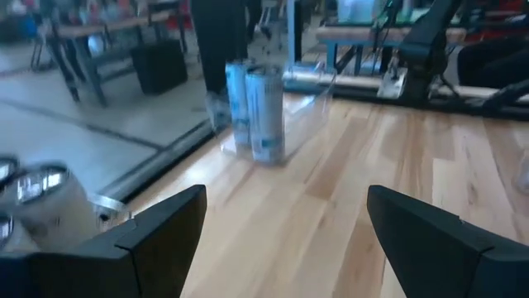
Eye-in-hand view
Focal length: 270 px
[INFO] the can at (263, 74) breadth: 5.2 cm
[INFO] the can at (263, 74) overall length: 15.7 cm
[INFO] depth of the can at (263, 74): 39.7 cm
